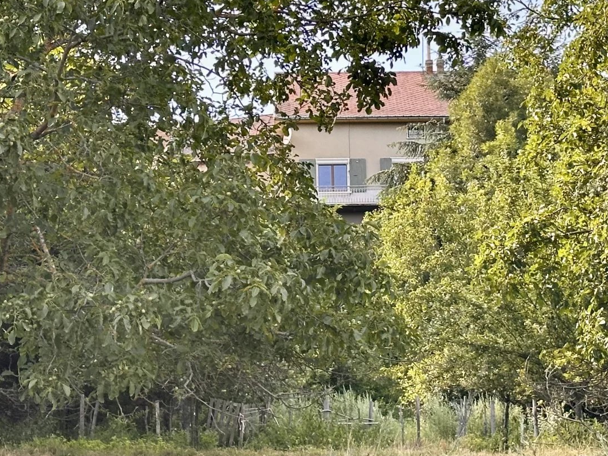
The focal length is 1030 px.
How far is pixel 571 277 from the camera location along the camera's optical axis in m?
13.8

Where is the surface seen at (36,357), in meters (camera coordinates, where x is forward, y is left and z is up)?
(13.13, 3.32, -1.60)

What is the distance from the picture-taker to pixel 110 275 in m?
8.21

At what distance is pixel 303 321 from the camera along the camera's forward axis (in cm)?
854

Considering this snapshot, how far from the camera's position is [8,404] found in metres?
17.2

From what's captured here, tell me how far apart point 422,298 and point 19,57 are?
13.4m

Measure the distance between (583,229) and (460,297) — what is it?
246 inches

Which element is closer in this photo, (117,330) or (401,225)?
(117,330)

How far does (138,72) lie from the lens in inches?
333

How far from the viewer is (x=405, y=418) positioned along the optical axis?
792 inches

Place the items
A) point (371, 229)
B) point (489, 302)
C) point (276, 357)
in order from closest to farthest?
1. point (371, 229)
2. point (276, 357)
3. point (489, 302)

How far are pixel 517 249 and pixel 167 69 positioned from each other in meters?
6.53

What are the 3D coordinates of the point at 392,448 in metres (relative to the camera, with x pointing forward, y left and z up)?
(12.41, -1.07, -2.63)

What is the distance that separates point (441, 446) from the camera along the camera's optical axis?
14689mm

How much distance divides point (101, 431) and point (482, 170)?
444 inches

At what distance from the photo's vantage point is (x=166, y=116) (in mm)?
8745

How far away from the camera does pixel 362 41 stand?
9805 millimetres

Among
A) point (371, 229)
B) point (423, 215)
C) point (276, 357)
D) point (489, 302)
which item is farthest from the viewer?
point (423, 215)

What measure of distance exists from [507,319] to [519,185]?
2.52m

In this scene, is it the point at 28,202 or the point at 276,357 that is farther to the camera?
the point at 276,357

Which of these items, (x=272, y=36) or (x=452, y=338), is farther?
(x=452, y=338)

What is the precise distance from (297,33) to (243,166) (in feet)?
5.77

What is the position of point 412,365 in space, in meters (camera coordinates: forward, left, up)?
(20.08, -2.11, -2.67)
